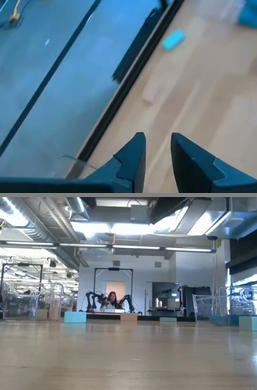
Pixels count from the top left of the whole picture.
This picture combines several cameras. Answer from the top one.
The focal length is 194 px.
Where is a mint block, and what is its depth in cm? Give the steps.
Position in the image: (173, 40)
Endpoints: (163, 48), (183, 31)
Size in pixels = sqrt((183 - 163)**2 + (48 - 31)**2) = 26 px
Physical size ~ 6.8 cm
Distance from the camera = focal length * physical size / size in pixels = 194 * 6.8 / 26 = 50.7 cm
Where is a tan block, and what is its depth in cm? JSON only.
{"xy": [153, 90], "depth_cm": 46.4}
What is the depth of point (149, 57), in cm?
52.9
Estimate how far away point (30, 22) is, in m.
1.843
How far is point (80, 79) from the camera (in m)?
1.474
